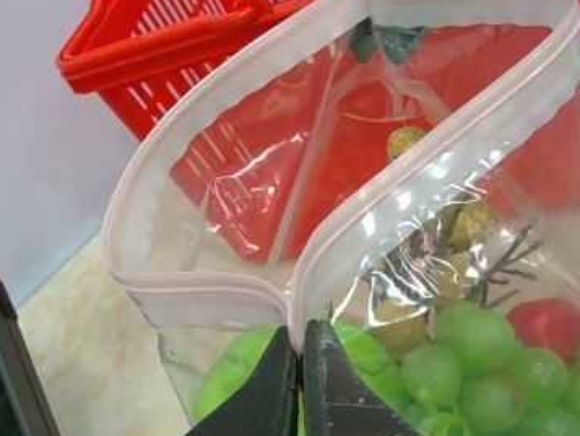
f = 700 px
Question: How far is the point at (x=4, y=77) from me, looking through this camera? No need to be exact. Don't use digits.
Answer: Seventy centimetres

Question: i need the depth for the point at (x=216, y=339)
No need to be exact. Don't use digits.
Answer: Fifteen centimetres

Question: Q: distance between the point at (x=67, y=425) and the point at (x=254, y=132)? No need to be exact. Don't use digits.
Answer: Forty-two centimetres

Question: What's the camera's distance to the point at (x=488, y=56)? No need to be exact. Don't use digits.
Answer: Twenty-two centimetres

Question: Give the depth of the point at (x=374, y=152) relative to the camera. No need to be exact. Don't use digits.
Answer: Twenty-six centimetres

Question: For the point at (x=254, y=132) and the point at (x=408, y=274), which is farther from the camera?
Answer: The point at (x=254, y=132)

Question: What's the depth to the point at (x=67, y=425)? No need to be exact. Don't use digits.
Answer: Fifty-seven centimetres

